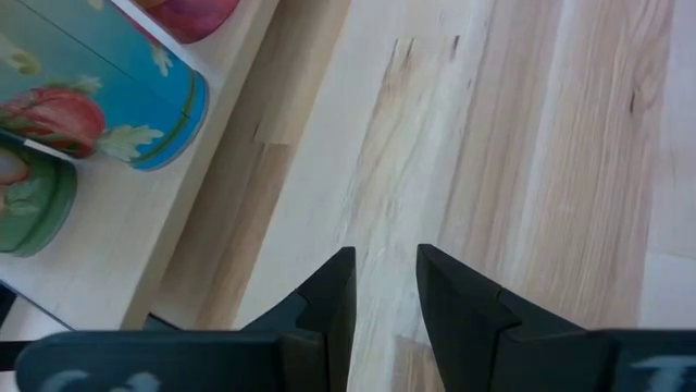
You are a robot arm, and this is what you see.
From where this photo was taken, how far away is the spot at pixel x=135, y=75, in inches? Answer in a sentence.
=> Along the camera's viewing axis, the spot at pixel x=135, y=75 is 6.2 in out.
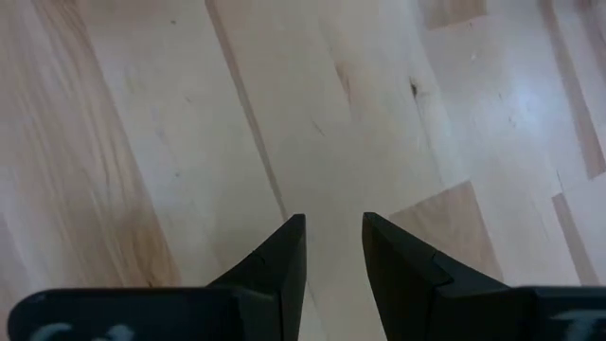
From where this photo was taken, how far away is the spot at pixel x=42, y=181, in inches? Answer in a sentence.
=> Along the camera's viewing axis, the spot at pixel x=42, y=181 is 4.1 in out.
